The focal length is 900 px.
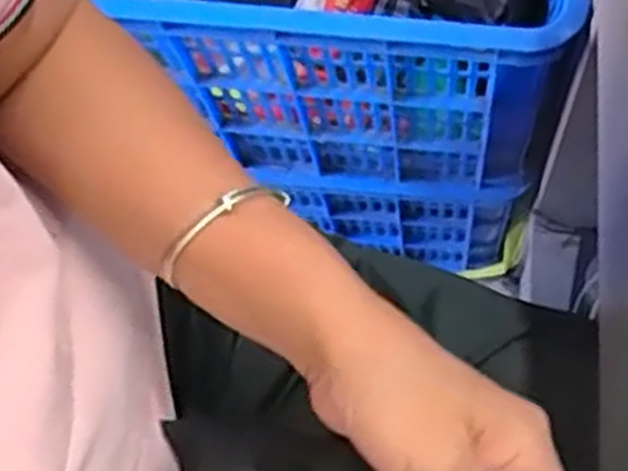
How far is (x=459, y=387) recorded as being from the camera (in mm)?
350

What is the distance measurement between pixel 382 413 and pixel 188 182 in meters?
0.140

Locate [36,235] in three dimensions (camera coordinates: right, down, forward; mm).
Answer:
(-100, -1, 356)

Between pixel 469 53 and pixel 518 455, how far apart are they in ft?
1.155

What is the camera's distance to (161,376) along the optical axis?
47.8cm

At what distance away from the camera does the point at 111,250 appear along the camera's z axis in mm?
461

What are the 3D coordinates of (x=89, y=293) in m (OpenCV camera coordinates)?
(-0.100, 0.026, 0.438)

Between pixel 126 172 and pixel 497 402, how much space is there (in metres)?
0.193

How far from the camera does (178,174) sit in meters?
0.417

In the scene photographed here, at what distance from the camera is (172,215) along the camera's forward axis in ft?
1.379

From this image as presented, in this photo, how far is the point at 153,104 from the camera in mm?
417

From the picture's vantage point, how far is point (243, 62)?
74.9cm

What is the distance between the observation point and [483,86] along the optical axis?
27.21 inches

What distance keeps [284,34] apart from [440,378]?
0.349 meters

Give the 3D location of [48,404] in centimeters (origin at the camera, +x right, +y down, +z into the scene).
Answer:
(-10.0, 6.5, 37.8)

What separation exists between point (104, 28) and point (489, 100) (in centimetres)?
35.9

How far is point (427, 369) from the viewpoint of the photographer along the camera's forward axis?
1.163 feet
